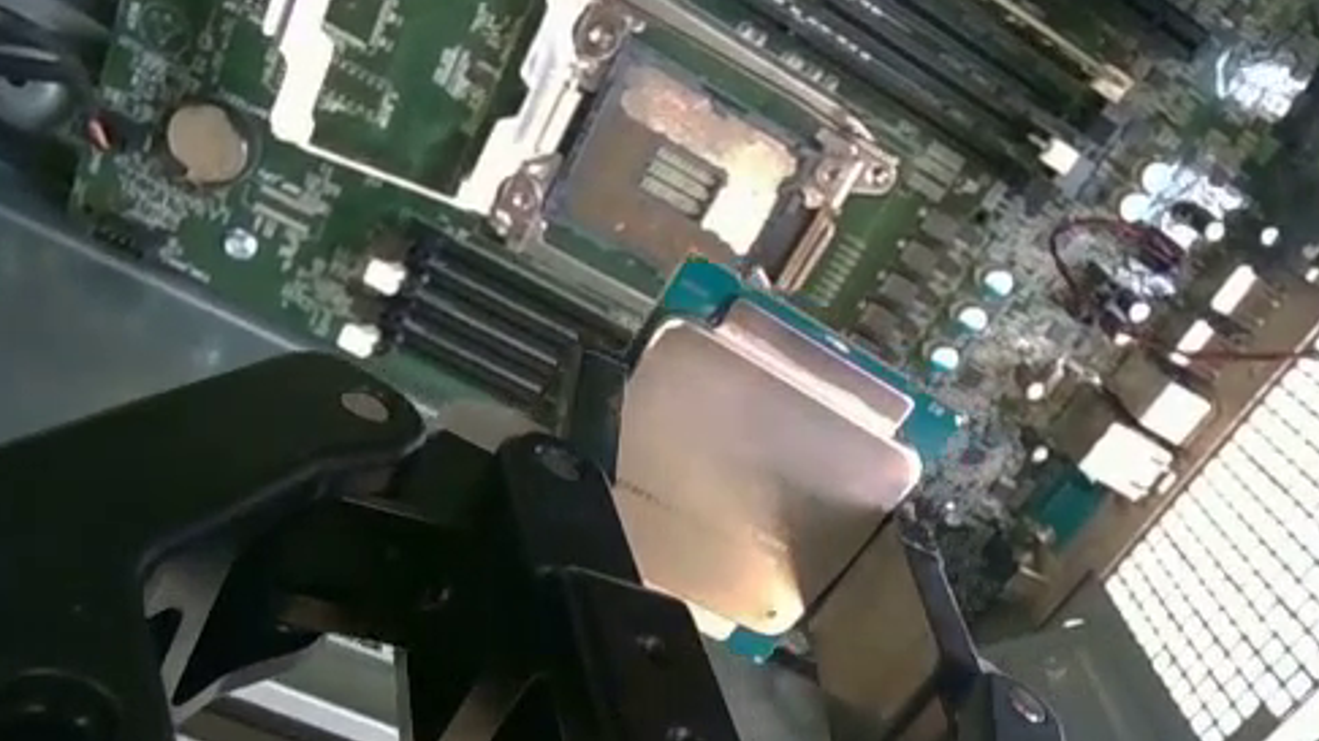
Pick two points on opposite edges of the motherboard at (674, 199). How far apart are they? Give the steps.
Physical span: about 32.5 cm
Opposite edges: (74, 199), (1247, 199)
Span in pixels = 1247 - 74 = 1173 px
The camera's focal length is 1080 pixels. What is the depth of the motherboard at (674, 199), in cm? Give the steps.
Depth = focal length * physical span / span in pixels = 1080 * 32.5 / 1173 = 29.9 cm
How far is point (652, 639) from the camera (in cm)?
8.8
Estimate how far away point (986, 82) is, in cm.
27.9
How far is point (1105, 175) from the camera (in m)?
0.294
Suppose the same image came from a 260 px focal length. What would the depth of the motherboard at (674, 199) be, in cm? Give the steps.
Depth = focal length * physical span / span in pixels = 260 * 32.5 / 1173 = 7.2 cm
